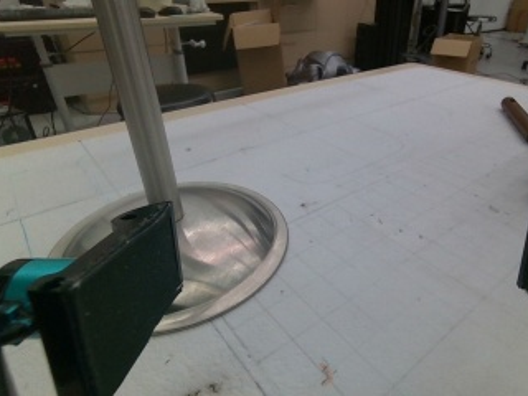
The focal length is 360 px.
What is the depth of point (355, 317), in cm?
18.8
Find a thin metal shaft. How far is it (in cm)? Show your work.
Position in the image: (127, 70)
Edges: (125, 112), (157, 104)
Size in the image = √((157 - 125)² + (112 - 104)²) = 33 px
Real size ≈ 1.6 cm
Depth = focal length × real size / size in the image = 360 × 1.6 / 33 = 17.5 cm
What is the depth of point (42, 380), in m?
0.15
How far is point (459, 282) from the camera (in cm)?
21.1
